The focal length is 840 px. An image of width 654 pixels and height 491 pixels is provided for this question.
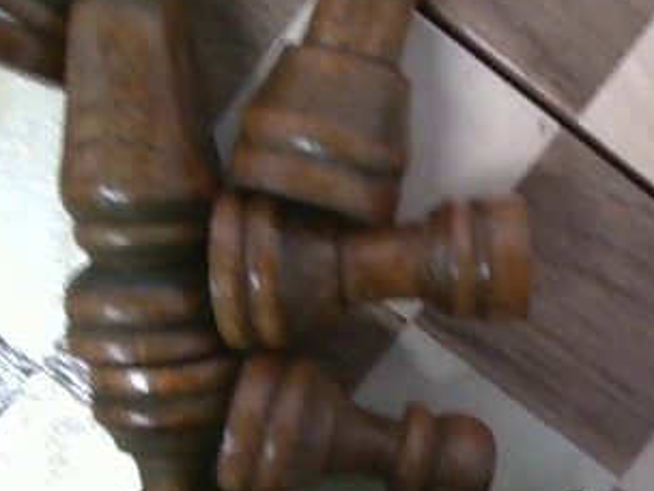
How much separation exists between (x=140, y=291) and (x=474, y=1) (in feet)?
0.155

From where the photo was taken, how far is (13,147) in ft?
0.324

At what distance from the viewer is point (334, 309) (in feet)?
0.276

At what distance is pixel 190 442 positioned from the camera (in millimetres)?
88

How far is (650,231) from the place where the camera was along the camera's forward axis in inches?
3.60

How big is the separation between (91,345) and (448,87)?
0.151 feet

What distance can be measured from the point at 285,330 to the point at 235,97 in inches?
1.11

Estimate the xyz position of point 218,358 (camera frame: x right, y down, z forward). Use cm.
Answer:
(-1.1, 1.1, 8.6)

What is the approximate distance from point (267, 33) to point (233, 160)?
0.063 ft

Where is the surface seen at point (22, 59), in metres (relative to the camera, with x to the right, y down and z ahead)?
(-0.029, -0.018, 0.083)

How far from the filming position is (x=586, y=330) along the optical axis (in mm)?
93

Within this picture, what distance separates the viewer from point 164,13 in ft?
0.266

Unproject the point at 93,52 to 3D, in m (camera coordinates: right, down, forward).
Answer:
(-0.021, -0.018, 0.079)

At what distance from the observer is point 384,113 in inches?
3.17

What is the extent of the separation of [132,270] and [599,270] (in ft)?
0.165

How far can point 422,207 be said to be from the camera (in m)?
0.094

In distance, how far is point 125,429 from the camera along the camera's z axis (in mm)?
86

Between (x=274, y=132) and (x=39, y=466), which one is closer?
(x=274, y=132)

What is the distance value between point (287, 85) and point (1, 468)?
0.057 m
